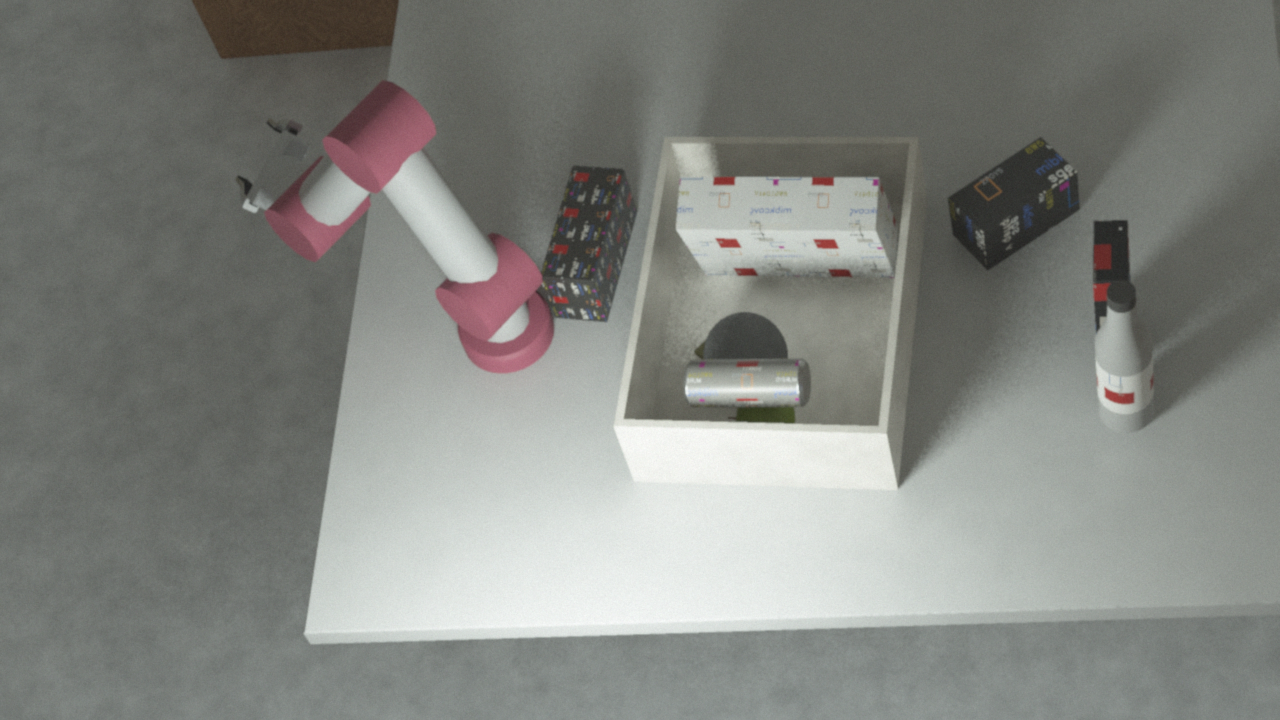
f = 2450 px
What depth would a depth sensor at the camera report for the bottle @ 1124,363?
(A) 4.1m
(B) 1.6m
(C) 2.6m
(D) 6.6m
Answer: C
How far apart are the can @ 747,383 and the box @ 1014,203 in real space, point to point?
(A) 0.8m
(B) 0.2m
(C) 0.1m
(D) 0.4m
Answer: D
what depth is the box @ 1014,203 at
(A) 0.6m
(B) 2.8m
(C) 1.3m
(D) 0.3m
Answer: B
